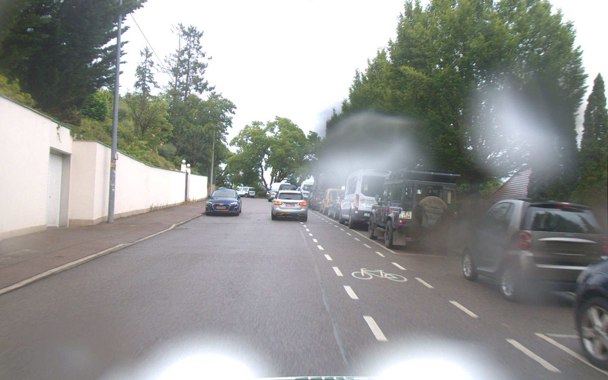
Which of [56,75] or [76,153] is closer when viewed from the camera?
[56,75]

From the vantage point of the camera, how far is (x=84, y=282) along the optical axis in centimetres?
842

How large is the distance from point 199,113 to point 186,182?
65.4 feet

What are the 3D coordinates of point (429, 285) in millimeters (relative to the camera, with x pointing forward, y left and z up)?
(8755, -2058, -1613)

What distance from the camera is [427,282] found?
9.08 metres

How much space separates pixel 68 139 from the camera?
17862mm

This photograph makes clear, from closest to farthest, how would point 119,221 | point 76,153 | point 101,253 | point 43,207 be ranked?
1. point 101,253
2. point 43,207
3. point 76,153
4. point 119,221

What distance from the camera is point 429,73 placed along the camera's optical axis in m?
16.0

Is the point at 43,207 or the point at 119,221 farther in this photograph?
the point at 119,221

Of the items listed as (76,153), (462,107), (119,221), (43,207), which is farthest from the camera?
(119,221)

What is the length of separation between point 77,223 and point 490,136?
14.1 meters

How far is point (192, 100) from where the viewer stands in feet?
177

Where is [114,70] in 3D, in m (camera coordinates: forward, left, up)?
(21.61, 8.22, 4.71)

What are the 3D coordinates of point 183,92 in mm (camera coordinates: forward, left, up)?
(56615, 13932, 9968)

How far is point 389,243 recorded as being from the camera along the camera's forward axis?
14.8 meters

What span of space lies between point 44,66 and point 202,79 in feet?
145

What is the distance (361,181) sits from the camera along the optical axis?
69.8 feet

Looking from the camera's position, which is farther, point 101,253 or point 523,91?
point 523,91

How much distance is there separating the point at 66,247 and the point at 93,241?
1.19m

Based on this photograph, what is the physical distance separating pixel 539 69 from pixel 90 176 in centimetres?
1575

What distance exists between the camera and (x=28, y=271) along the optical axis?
28.7 ft

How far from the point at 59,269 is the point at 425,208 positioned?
29.3 ft

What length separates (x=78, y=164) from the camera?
18306mm
